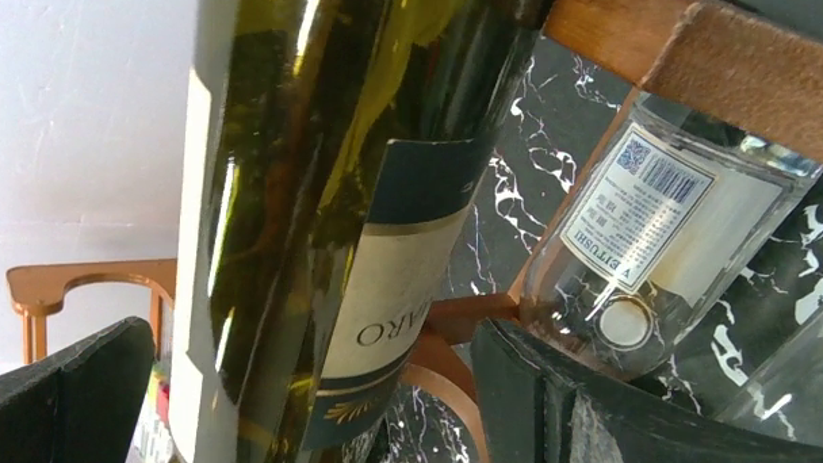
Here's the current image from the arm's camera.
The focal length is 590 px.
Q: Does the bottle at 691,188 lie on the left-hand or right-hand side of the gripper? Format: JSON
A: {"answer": "right"}
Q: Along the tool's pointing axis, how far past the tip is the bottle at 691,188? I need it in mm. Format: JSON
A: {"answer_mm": 105}
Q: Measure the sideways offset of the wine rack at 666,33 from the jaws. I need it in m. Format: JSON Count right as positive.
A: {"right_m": 0.059}
